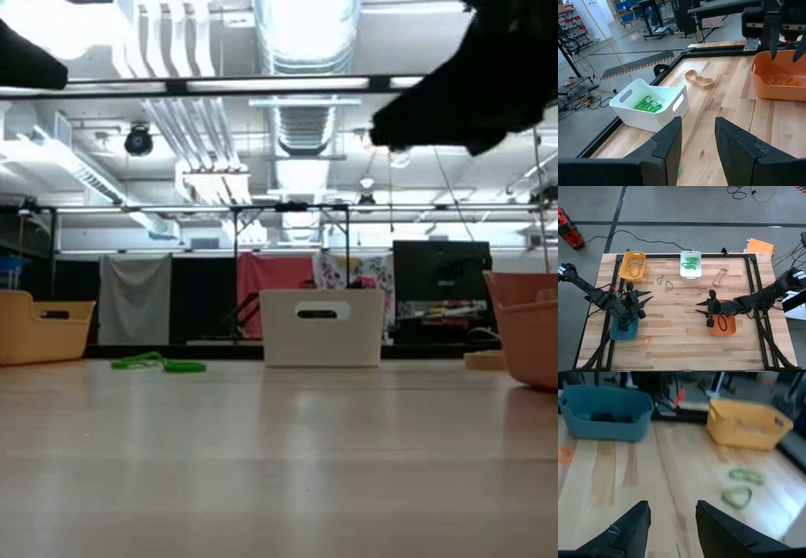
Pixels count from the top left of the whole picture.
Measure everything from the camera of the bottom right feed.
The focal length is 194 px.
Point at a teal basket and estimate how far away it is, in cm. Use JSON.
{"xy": [608, 411], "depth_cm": 52.4}
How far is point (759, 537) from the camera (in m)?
0.066
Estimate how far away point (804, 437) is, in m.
2.802
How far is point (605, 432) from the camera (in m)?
0.434
